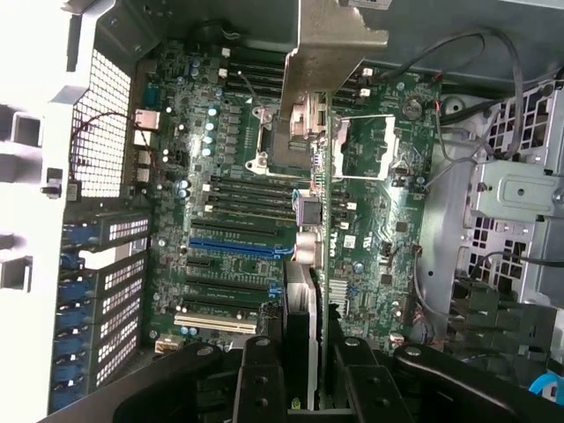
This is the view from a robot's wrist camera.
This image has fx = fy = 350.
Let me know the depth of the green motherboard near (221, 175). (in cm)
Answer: 36.5 centimeters.
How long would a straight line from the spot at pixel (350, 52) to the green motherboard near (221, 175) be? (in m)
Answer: 0.282 meters.
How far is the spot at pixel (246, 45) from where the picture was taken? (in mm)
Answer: 353 millimeters.
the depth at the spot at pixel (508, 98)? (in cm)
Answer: 36.4 centimeters.
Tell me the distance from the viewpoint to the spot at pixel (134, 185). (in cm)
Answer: 34.9 centimeters.
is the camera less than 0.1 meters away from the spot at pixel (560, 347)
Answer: No.
